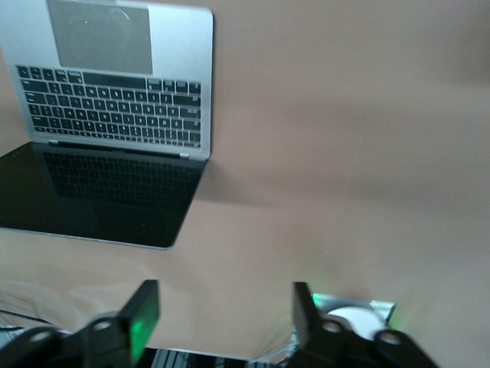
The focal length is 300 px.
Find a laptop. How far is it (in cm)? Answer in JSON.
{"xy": [111, 76], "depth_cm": 42.6}
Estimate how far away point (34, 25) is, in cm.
40.4
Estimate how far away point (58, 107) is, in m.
0.458
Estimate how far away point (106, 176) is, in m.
0.419
